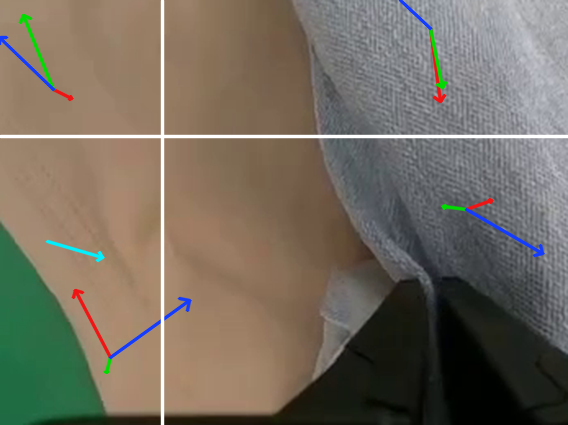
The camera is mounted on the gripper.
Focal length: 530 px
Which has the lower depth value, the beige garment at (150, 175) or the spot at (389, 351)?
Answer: The spot at (389, 351)
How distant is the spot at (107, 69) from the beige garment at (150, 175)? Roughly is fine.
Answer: 32mm
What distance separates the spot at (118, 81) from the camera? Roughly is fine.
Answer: 164mm
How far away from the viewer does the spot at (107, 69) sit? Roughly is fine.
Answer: 163mm
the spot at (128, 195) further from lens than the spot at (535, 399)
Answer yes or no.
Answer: Yes
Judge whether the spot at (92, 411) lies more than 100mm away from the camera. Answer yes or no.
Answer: Yes
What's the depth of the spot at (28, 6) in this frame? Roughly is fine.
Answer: 162mm
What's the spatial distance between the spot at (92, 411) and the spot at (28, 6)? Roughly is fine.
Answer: 168mm
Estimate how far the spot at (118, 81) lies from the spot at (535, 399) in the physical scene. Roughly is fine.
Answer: 144mm
